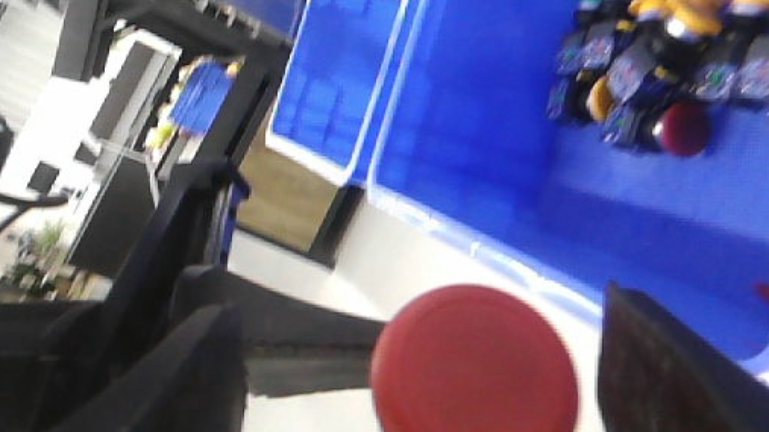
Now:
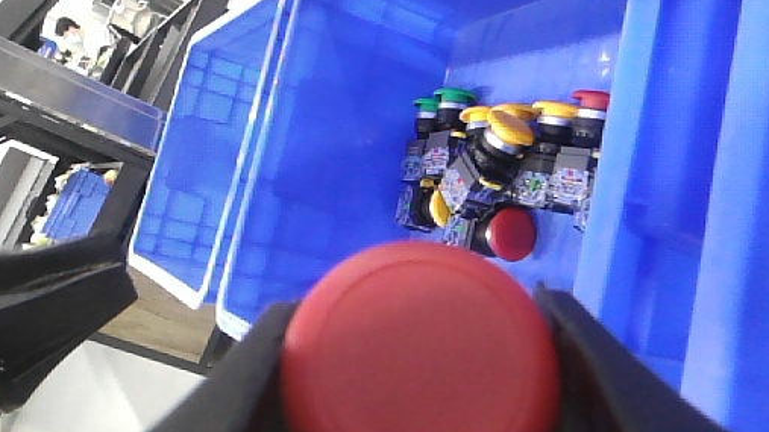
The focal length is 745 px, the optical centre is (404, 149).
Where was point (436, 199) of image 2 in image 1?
[597, 91]
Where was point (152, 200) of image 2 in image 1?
[289, 86]
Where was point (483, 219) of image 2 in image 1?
[652, 112]
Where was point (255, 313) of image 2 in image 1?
[405, 189]
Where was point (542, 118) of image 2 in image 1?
[732, 7]
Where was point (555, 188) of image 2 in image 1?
[744, 82]
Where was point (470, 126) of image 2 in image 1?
[640, 17]
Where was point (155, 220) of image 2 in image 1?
[291, 105]
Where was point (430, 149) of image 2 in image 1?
[589, 42]
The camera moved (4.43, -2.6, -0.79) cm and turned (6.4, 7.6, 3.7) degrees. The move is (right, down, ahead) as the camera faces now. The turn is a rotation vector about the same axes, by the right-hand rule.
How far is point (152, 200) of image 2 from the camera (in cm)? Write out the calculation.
Match in image 1: (289, 86)
Lens distortion: small
Without the rotation = (289, 86) rotated by (-6.4, -7.6, -3.7) degrees = (184, 180)
Shift in x = 184 - 152 = 32 px
Pixels from centre = 184 - 404 = -220 px
Depth = (focal length · move right - pixels from centre · move ahead) / shift = (745 · 4.43 - (-220) · (-0.79)) / 32 = (3300.35 - 173.8) / 32 = 3126.55 / 32 = 97.7 cm
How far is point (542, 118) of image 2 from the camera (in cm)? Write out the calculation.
Match in image 1: (732, 7)
Lens distortion: small
Without the rotation = (732, 7) rotated by (-6.4, -7.6, -3.7) degrees = (609, 80)
Shift in x = 609 - 542 = 67 px
Pixels from centre = 609 - 404 = 205 px
Depth = (focal length · move right - pixels from centre · move ahead) / shift = (745 · 4.43 - 205 · (-0.79)) / 67 = (3300.35 - (-161.95)) / 67 = 3462.3 / 67 = 51.7 cm
